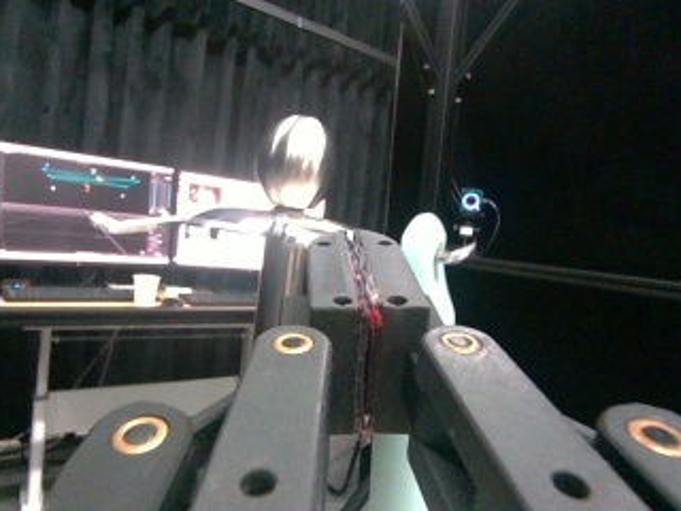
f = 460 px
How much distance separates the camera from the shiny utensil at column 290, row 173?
16.8 cm
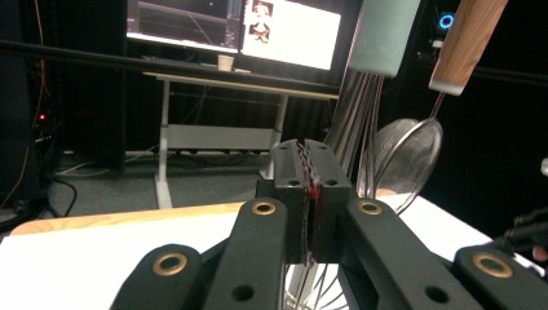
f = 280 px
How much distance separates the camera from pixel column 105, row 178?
170.7 cm
